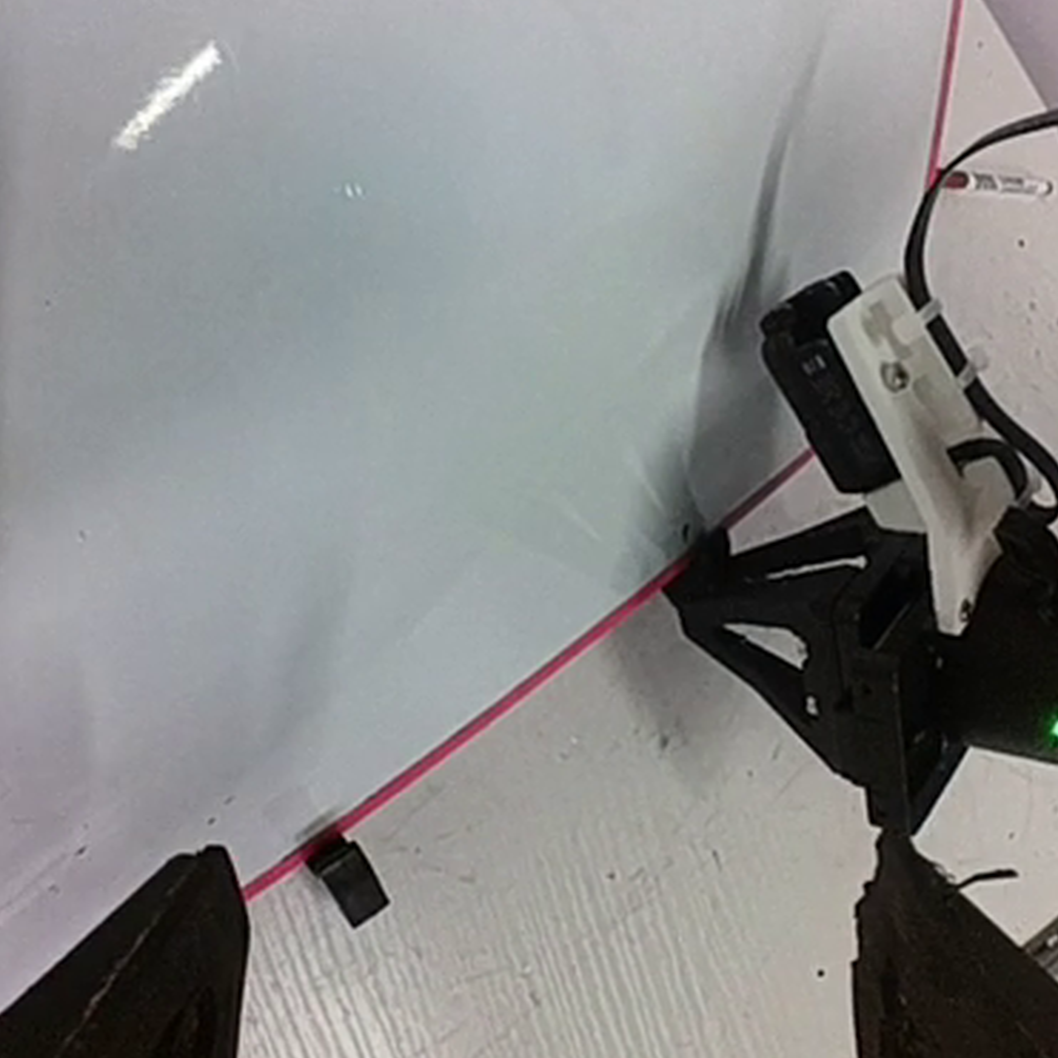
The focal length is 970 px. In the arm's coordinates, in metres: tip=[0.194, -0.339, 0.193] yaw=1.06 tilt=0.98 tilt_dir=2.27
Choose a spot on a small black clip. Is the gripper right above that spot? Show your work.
Small black clip: at (337, 862)
Where the gripper would land: (259, 854)
Offset right in the picture ≈ 0.023 m
Offset up in the picture ≈ -0.001 m
Picture right, in the arm's axes = (cos(yaw), sin(yaw)) = (cos(1.06), sin(1.06)) = (0.489, 0.872)
Picture up, in the arm's axes = (-sin(yaw), cos(yaw)) = (-0.872, 0.489)
Move = offset right × picture right + offset up × picture up = 0.023 × (0.489, 0.872) + (-0.001) × (-0.872, 0.489) = (0.012, 0.020) m
Goal = tip + move = (0.194, -0.339) + (0.012, 0.020) = (0.206, -0.319) m
Distance to move = √(0.012² + 0.020²) = 0.023 m
Lined up (within 0.02 m)? 0.023 ≥ 0.02, so no
